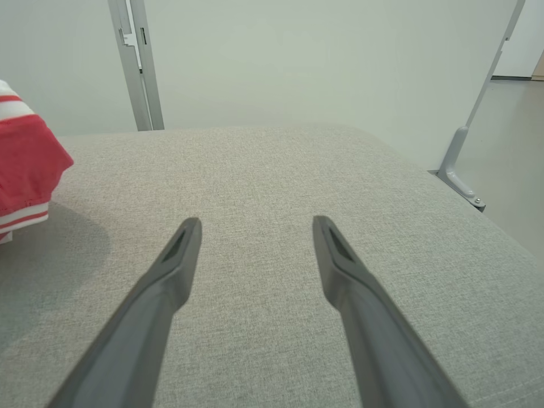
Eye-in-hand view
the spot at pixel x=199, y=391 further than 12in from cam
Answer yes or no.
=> no
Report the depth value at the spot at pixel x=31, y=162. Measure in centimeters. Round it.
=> approx. 19cm
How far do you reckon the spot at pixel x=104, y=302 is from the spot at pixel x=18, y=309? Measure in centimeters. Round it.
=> approx. 6cm
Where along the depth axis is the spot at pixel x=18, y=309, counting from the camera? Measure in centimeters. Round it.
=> approx. 19cm
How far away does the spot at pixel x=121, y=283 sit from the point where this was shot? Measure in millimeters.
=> approx. 214mm
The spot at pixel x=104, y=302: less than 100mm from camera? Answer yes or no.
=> no
